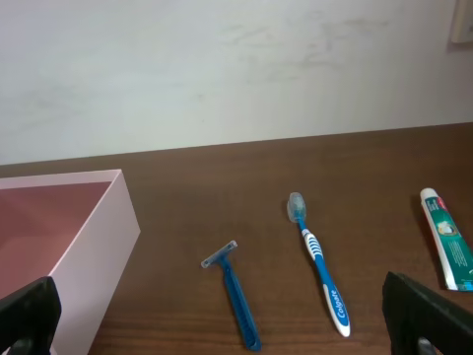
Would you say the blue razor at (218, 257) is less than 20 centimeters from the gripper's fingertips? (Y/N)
N.
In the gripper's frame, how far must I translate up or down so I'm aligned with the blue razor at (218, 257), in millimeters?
153 down
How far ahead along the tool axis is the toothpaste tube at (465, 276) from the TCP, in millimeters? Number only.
145
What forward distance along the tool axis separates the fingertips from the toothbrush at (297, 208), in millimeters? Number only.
263
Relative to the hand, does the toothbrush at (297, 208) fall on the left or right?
right
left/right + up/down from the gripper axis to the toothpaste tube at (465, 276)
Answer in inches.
8.7 to the right and 4.8 down
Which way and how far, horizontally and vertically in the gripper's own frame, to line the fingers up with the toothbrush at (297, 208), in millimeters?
101 to the right and 124 down
